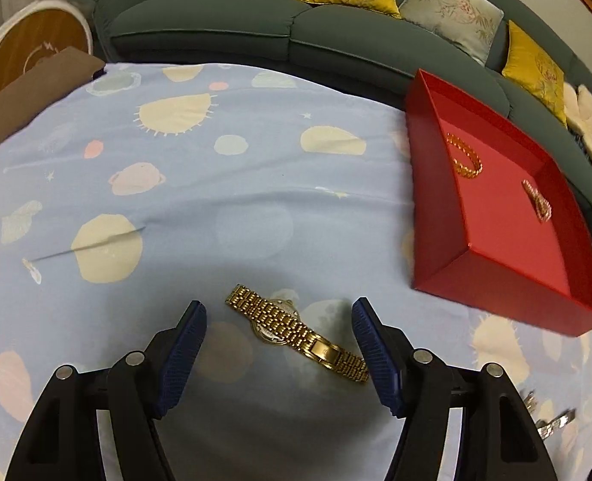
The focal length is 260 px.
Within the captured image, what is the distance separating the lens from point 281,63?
655mm

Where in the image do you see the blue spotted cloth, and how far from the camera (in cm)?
(237, 164), 16.7 cm

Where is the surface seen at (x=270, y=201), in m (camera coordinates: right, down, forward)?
(-0.015, -0.022, 0.152)

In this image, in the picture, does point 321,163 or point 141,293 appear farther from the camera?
point 321,163

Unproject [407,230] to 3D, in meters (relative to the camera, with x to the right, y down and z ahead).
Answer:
(0.072, -0.006, 0.161)

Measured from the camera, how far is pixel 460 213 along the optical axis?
0.359ft

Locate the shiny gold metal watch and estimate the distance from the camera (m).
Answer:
[295, 332], 0.118 m

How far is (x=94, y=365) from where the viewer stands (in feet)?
0.294

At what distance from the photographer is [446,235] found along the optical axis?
118 mm

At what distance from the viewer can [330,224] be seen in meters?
0.152

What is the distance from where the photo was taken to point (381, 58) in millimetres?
554

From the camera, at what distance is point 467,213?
7.23 inches

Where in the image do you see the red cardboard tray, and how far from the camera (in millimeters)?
[443, 190], 133 millimeters

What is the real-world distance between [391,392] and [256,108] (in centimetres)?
21.6

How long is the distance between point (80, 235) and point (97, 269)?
0.026m

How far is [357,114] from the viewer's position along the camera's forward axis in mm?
224

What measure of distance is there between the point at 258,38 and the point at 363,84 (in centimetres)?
32.5

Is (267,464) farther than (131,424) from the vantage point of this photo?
Yes

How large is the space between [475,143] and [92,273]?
1.249 feet
